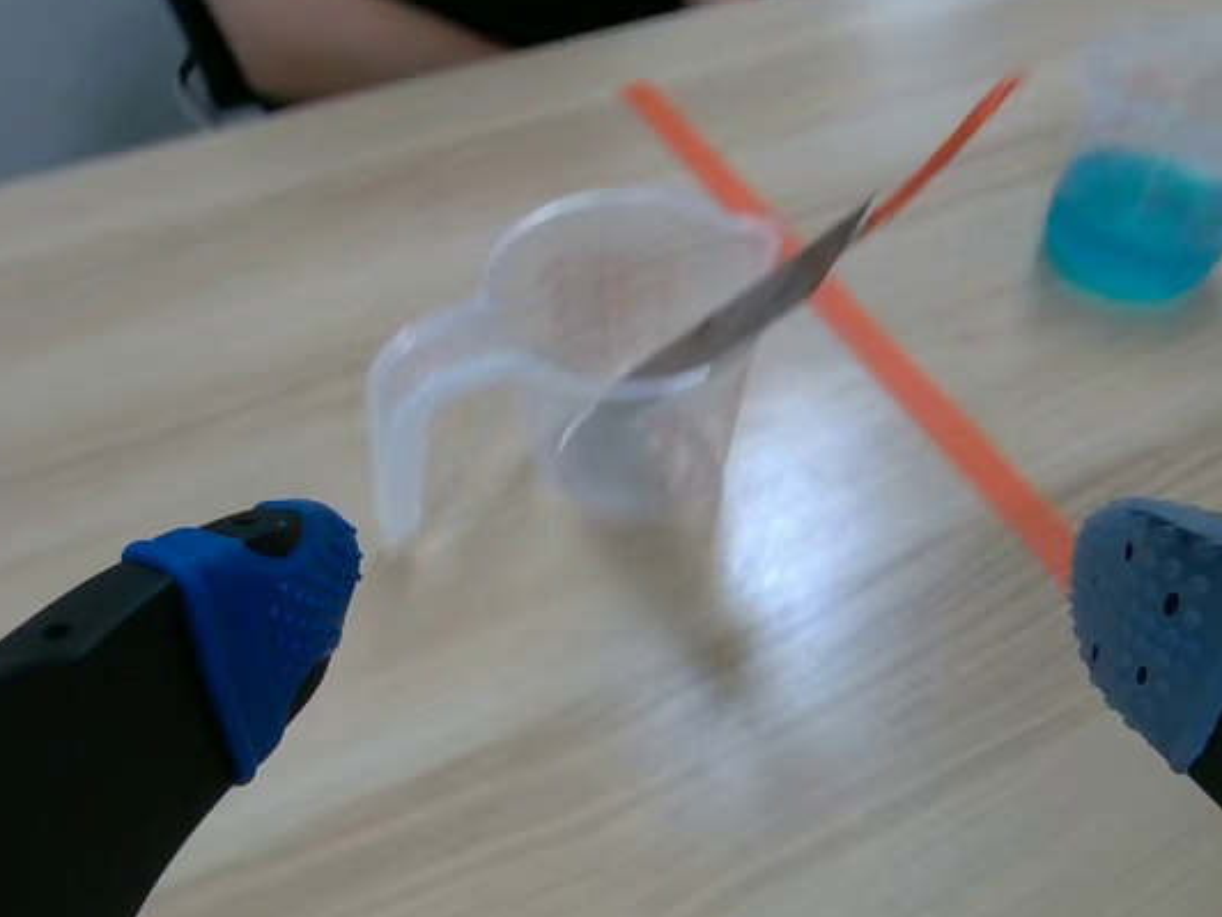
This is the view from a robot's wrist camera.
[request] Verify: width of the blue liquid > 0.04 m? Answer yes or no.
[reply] Yes
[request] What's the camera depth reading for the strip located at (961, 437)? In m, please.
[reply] Roughly 0.359 m
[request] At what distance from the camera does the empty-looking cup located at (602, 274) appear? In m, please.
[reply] Roughly 0.325 m
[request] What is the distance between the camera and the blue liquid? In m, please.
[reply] Roughly 0.372 m
